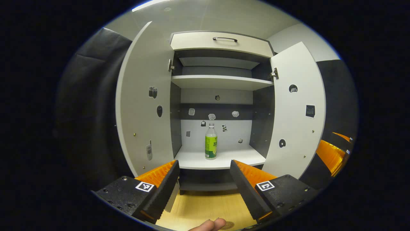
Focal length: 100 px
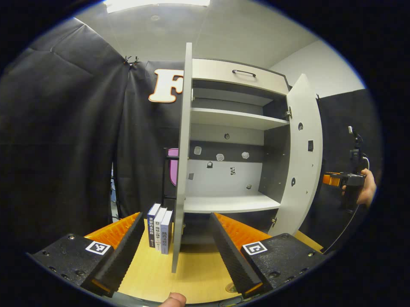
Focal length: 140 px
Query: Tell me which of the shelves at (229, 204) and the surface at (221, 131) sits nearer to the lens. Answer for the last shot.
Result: The shelves at (229, 204) is in front.
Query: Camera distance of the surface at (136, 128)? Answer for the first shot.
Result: Looks like 180 mm.
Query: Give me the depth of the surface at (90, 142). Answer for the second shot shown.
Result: It's about 472 mm away.
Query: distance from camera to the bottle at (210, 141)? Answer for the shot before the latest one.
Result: Depth: 470 mm.
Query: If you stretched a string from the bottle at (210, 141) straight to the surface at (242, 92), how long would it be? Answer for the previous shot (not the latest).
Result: Straight line: 417 mm.
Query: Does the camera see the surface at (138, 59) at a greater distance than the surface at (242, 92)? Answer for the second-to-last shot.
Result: No.
